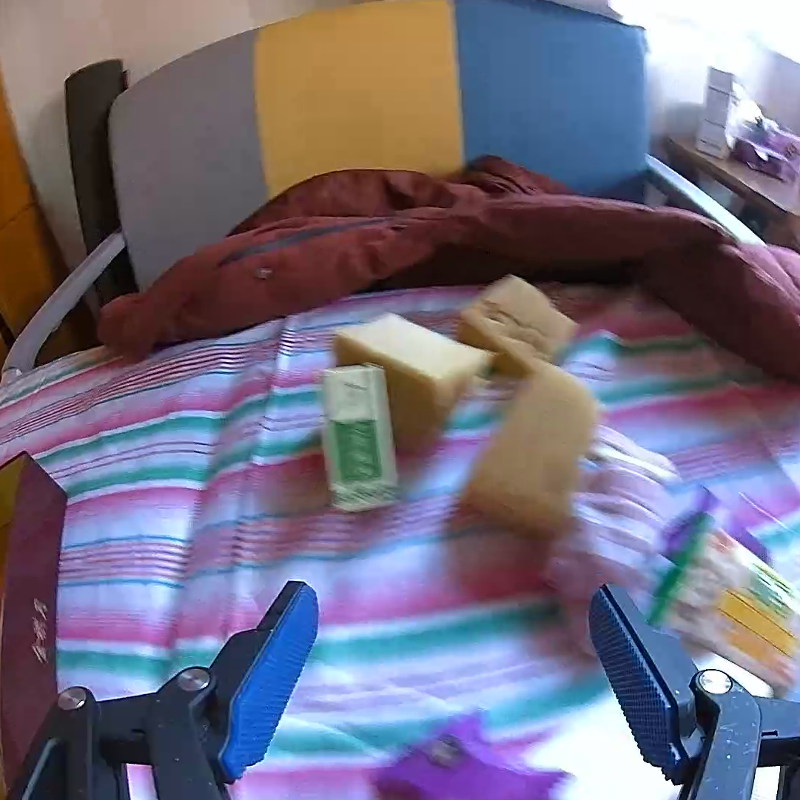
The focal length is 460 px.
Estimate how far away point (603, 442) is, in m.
0.236
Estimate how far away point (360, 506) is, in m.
0.222
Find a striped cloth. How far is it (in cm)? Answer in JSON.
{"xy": [173, 481], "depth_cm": 26.7}
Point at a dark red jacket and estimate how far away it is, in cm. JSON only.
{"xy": [492, 237], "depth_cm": 33.9}
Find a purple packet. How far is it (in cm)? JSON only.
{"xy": [470, 784], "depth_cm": 13.4}
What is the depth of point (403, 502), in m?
0.248
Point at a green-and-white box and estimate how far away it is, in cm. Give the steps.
Pixel: (358, 435)
Edge pixels: (348, 367), (365, 509)
Apparent size = √((365 - 348)² + (509 - 367)²) = 143 px
True size ≈ 7.1 cm
Depth = focal length · true size / apparent size = 460 · 7.1 / 143 = 22.8 cm
